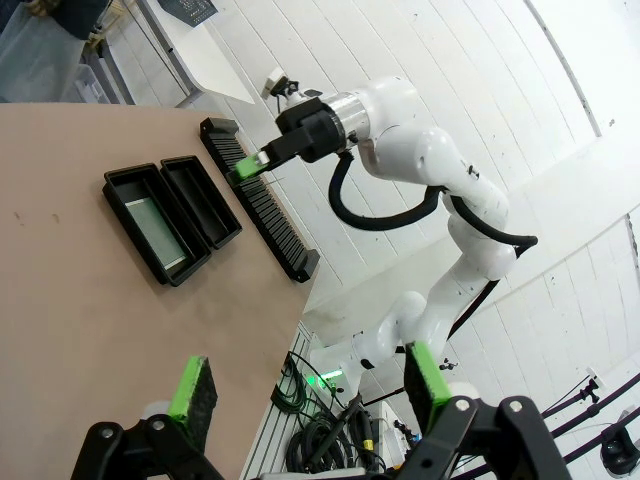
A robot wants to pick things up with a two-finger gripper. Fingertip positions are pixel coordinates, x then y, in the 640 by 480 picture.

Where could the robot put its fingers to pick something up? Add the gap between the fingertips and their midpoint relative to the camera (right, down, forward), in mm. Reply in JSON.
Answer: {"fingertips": [[181, 254], [203, 281]], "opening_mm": 57, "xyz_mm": [-201, 37, 550]}

